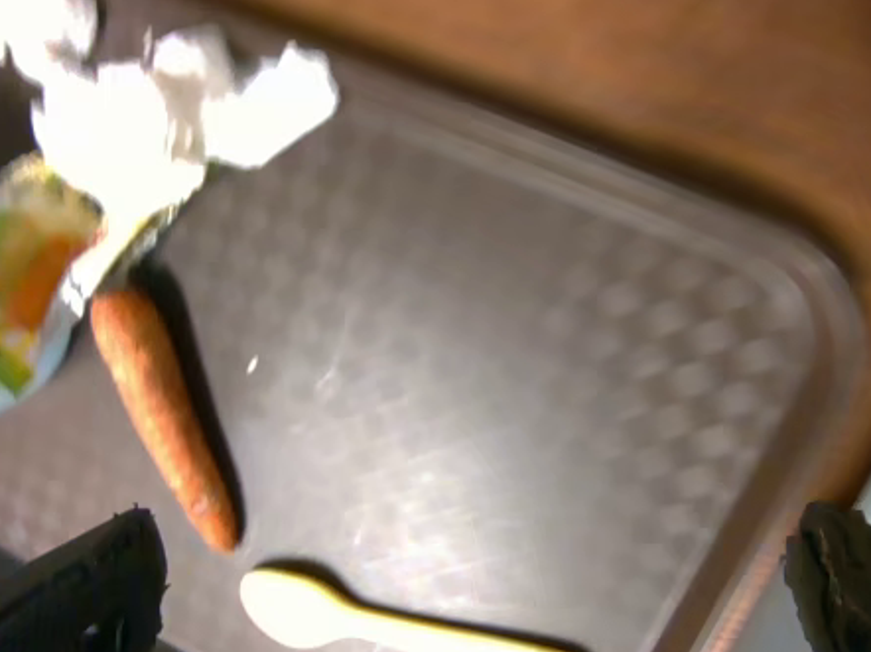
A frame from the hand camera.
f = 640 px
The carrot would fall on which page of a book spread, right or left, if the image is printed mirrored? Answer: right
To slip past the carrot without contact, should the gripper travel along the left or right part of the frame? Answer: right
